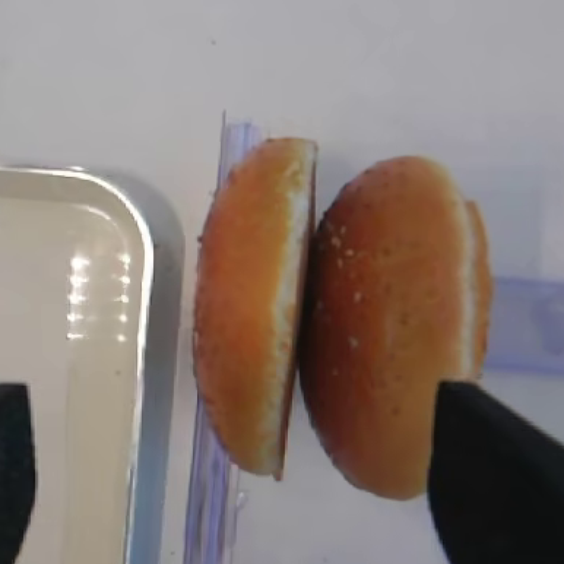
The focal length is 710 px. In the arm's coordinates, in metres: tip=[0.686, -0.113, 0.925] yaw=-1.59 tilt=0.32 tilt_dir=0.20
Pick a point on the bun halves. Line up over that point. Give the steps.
Bun halves: at (352, 319)
Going straight down, the gripper lands at: (242, 378)
Gap right in the picture: about 0.026 m
Gap up in the picture: about 0.013 m
Picture right, in the arm's axes = (cos(yaw), sin(yaw)) = (cos(-1.59), sin(-1.59)) = (-0.019, -1.000)
Picture up, in the arm's axes = (-sin(yaw), cos(yaw)) = (1.000, -0.019)
Move = gap right * picture right + gap up * picture up = 0.026 * (-0.019, -1.000) + 0.013 * (1.000, -0.019) = (0.013, -0.026) m
Goal = tip + move = (0.686, -0.113) + (0.013, -0.026) = (0.699, -0.139) m
Length of the move = sqrt(0.013^2 + (-0.026)^2) = 0.029 m
Lined up to begin with (within 0.02 m)? 0.029 >= 0.02, so no
